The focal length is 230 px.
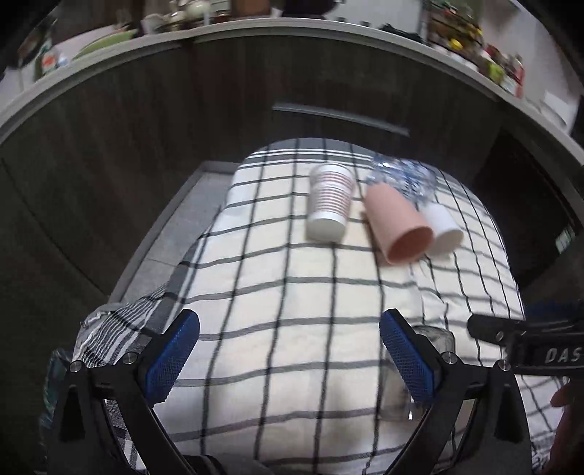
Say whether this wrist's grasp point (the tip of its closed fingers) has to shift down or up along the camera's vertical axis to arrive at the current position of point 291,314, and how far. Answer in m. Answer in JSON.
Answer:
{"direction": "down", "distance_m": 0.037}

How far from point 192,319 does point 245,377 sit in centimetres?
12.7

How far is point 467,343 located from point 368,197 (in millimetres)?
254

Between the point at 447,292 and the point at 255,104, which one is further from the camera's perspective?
the point at 255,104

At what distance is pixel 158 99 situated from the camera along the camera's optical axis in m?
0.60

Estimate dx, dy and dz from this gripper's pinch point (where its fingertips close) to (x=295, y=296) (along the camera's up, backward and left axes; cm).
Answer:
(-1.9, -11.8, -0.7)

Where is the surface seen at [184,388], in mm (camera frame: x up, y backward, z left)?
(-133, -164, 100)

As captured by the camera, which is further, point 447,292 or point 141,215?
point 141,215

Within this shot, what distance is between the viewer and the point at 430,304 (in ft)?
0.80

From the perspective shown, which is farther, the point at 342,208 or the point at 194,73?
the point at 194,73

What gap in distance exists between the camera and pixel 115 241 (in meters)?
0.61

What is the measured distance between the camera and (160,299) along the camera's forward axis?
211 millimetres

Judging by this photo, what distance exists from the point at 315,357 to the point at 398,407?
0.358ft

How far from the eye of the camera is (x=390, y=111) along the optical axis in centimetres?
71.1

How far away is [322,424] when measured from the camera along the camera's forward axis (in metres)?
0.16

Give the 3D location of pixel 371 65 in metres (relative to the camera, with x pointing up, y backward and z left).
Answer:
(0.672, -0.579, -0.301)

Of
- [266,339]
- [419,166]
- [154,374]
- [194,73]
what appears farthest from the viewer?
[194,73]

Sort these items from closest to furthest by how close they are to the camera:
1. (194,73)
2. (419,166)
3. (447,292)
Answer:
(447,292) < (419,166) < (194,73)

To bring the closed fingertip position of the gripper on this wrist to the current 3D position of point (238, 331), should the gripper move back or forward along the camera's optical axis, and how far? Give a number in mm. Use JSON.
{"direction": "forward", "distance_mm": 88}

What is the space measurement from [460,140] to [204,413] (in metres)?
1.16

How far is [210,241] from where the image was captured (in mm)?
290

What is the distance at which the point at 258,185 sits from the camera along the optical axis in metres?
0.37

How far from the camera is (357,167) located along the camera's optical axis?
1.393 feet

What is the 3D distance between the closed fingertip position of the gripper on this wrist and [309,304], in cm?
11.9

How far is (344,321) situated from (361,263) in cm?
8.5

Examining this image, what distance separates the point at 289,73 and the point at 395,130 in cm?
48.5

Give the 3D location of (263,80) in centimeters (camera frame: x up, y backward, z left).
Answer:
(67.2, -71.7, 10.5)
